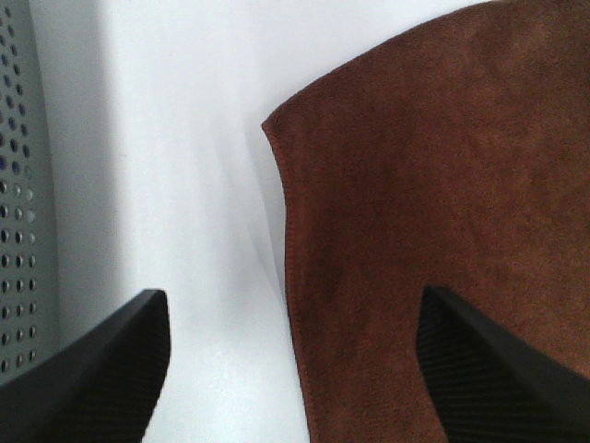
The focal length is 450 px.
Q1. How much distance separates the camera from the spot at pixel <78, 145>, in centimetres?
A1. about 25.8cm

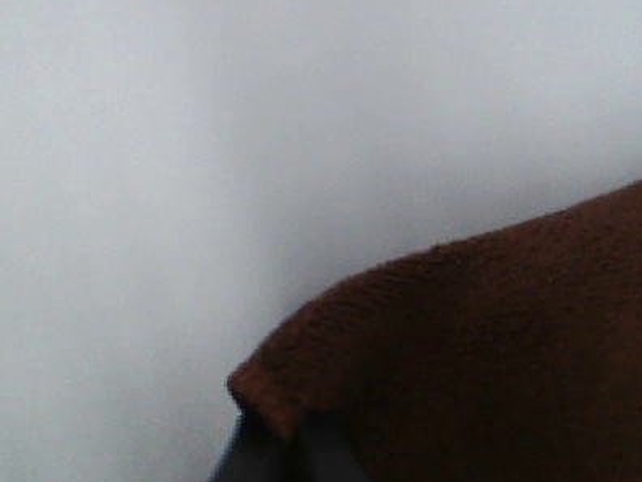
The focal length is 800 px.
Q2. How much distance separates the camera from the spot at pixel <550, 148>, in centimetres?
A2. about 19.8cm

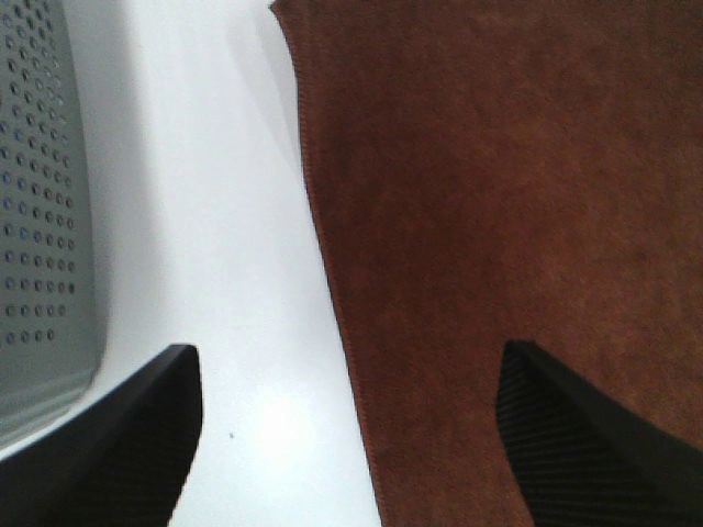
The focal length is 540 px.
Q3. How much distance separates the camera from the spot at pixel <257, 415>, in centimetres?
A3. about 29.4cm

